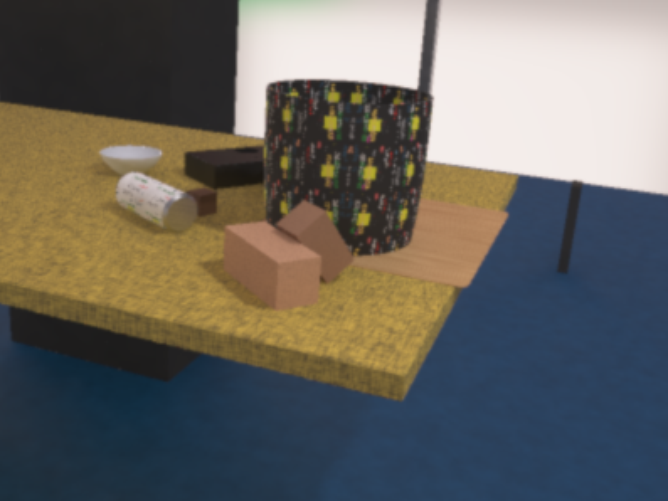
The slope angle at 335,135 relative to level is 90°.
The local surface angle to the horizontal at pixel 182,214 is 90°.
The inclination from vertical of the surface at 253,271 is 0°.
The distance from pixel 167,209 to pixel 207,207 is 0.110 m.
